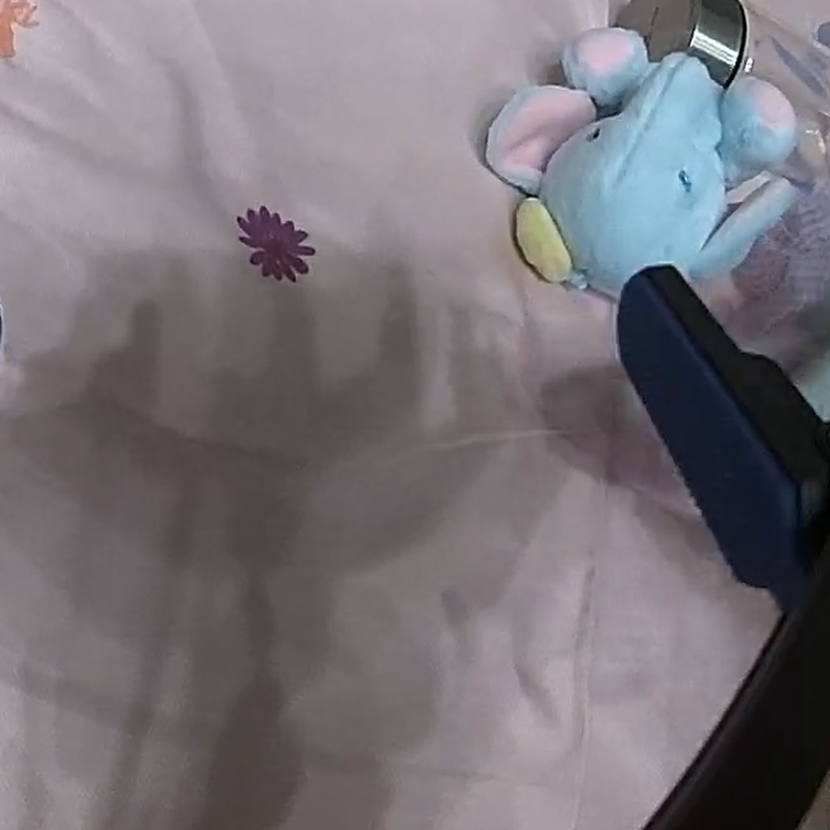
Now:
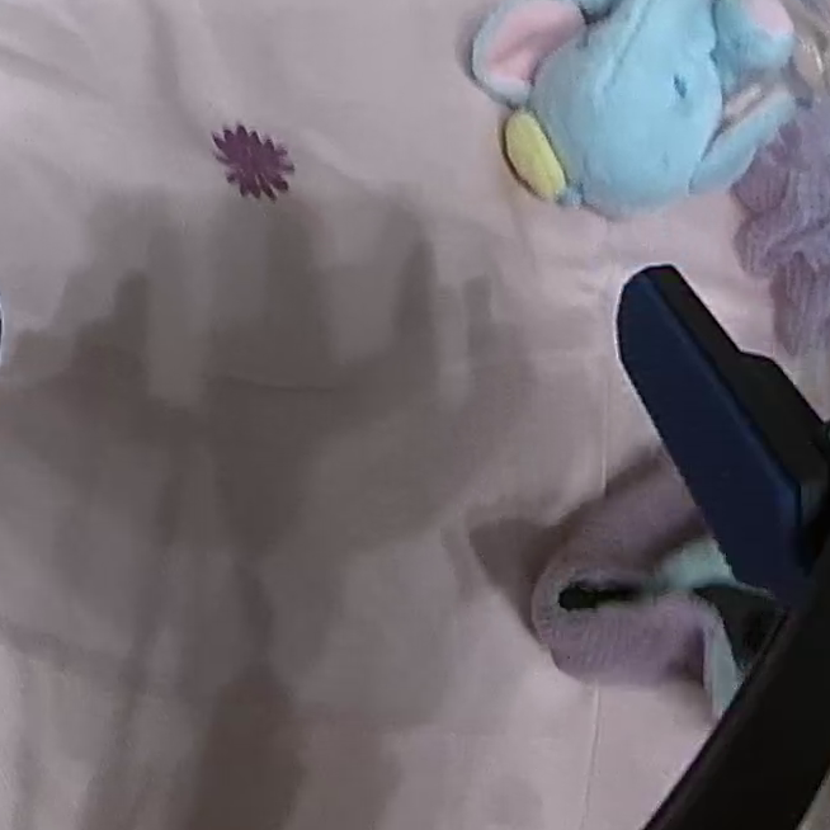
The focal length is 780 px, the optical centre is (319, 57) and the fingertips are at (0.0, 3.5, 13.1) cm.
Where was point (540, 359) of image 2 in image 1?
[542, 427]
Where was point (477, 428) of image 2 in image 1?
[479, 491]
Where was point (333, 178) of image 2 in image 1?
[348, 257]
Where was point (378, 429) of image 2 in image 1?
[385, 489]
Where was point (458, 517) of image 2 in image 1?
[457, 578]
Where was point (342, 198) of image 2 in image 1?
[354, 273]
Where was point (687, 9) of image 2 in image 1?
[695, 106]
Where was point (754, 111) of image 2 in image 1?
[756, 200]
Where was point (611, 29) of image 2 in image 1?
[621, 125]
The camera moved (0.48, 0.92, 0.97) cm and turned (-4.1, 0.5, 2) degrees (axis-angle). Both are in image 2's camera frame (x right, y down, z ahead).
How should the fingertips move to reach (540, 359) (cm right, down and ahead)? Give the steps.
In image 1: (542, 427)
Lens distortion: too large to triangulate
Estimated depth ≈ 21.0 cm
Right of the camera ≈ 6.5 cm
Down from the camera ≈ 8.9 cm
From the fingertips = (right, down, depth) - fingertips = (6.5, 8.9, 21.0) - (0.0, 3.5, 13.1) = (6.5, 5.4, 7.9) cm
Between the fingers? no
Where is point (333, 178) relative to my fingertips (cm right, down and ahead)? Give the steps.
In image 1: (348, 257)
Lens distortion: too large to triangulate
Estimated depth ≈ 22.5 cm
Right of the camera = (x - centre x) · depth / focal length = (333 - 319) · 22.5 / 780 = 0.4 cm
Down from the camera = (y - centre y) · depth / focal length = (178 - 57) · 22.5 / 780 = 3.5 cm
From the fingertips = (right, down, depth) - fingertips = (0.4, 3.5, 22.5) - (0.0, 3.5, 13.1) = (0.4, 0.0, 9.4) cm
Between the fingers? no
